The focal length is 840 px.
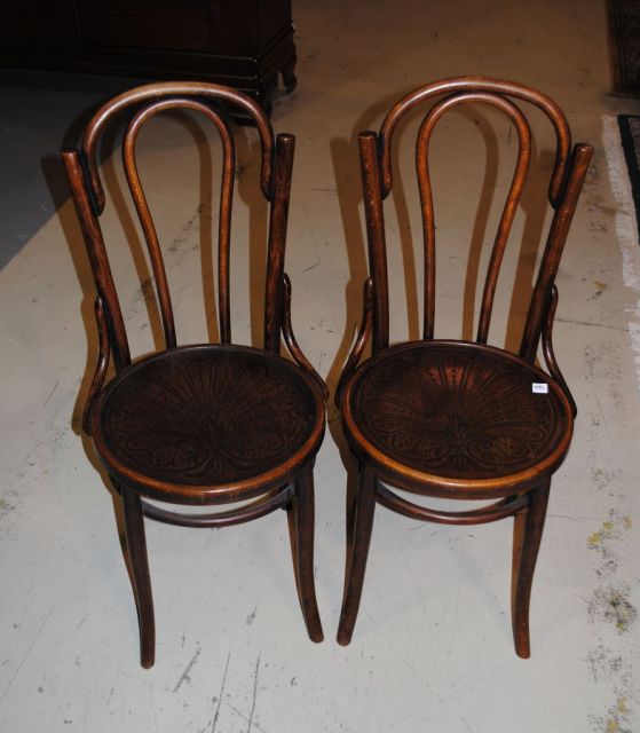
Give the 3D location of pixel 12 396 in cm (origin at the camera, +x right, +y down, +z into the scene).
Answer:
(-77, 8, 208)

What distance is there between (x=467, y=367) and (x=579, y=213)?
166 centimetres

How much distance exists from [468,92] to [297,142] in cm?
203

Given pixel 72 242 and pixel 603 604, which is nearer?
pixel 603 604

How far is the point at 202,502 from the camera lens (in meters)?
1.25

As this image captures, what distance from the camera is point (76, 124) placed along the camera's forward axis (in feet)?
11.6

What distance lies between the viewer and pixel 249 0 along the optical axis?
125 inches

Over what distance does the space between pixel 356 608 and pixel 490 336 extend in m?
1.08

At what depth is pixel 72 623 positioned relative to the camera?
61.7 inches

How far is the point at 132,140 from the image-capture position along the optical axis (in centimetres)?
142

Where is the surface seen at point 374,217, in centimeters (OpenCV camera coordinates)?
(9, -26, 144)

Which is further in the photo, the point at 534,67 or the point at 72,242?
the point at 534,67

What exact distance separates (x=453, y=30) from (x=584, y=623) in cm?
397

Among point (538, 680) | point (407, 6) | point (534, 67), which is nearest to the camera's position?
point (538, 680)

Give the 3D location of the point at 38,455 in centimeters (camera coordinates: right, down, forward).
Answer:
(-65, 20, 193)

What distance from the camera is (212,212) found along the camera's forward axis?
9.40 feet

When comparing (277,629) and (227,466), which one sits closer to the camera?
(227,466)

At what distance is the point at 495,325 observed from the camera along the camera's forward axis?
93.8 inches

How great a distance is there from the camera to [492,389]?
1451 mm

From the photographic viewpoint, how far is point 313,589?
1.52m

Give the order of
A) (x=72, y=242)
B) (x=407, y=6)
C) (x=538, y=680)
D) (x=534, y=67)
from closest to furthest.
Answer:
(x=538, y=680) → (x=72, y=242) → (x=534, y=67) → (x=407, y=6)

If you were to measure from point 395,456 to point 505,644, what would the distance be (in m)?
0.50

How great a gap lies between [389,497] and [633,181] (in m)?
2.21
